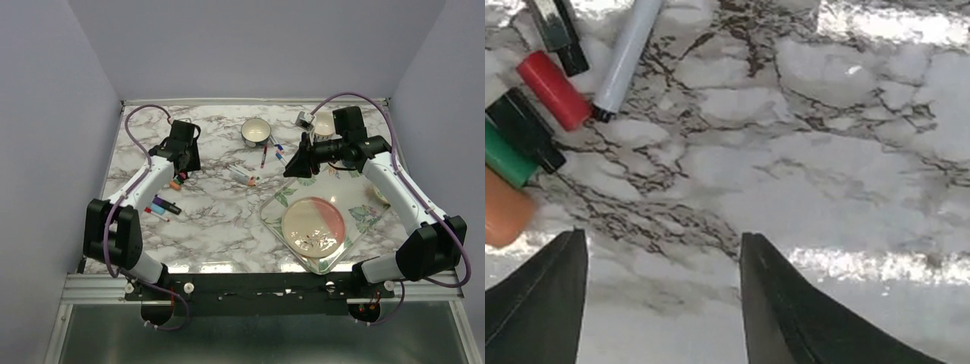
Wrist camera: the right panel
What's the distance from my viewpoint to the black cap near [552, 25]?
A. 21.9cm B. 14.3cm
A.
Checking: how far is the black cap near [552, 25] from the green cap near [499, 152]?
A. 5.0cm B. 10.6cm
A.
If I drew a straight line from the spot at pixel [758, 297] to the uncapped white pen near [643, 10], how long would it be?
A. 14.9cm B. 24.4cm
A.
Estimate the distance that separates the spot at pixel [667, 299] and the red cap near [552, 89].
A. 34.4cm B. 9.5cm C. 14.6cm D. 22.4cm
B.
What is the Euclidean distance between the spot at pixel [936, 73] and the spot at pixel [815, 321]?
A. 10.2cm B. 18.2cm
B.
